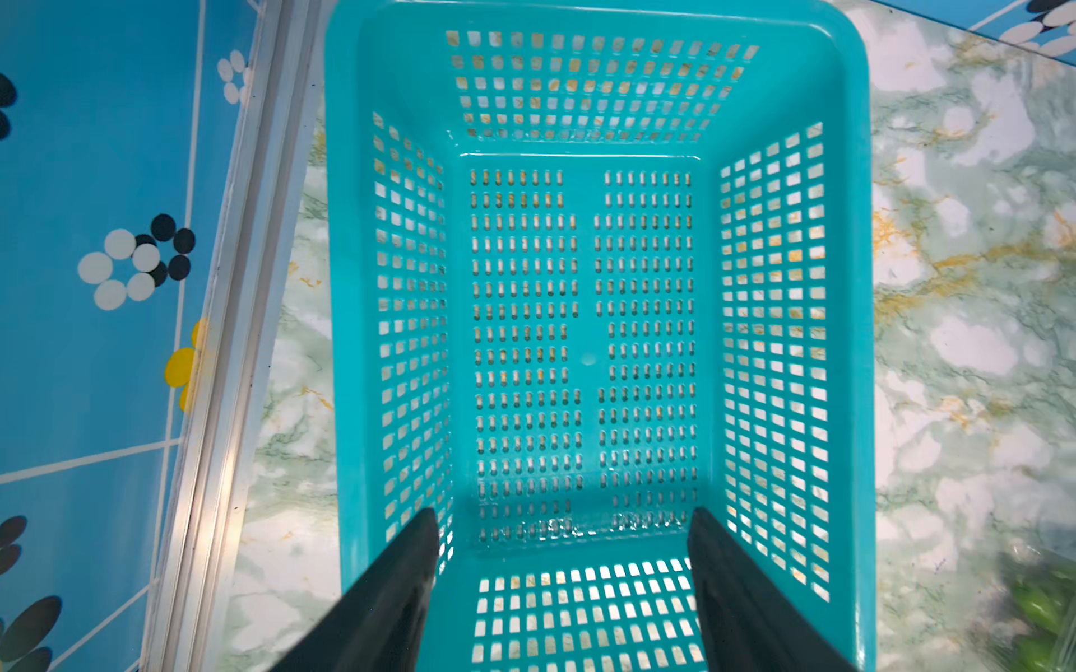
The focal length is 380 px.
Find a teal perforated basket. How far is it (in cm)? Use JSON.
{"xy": [599, 173], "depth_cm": 28.3}
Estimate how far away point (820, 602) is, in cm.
21.1
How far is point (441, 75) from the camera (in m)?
0.202
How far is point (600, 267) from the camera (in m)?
0.285
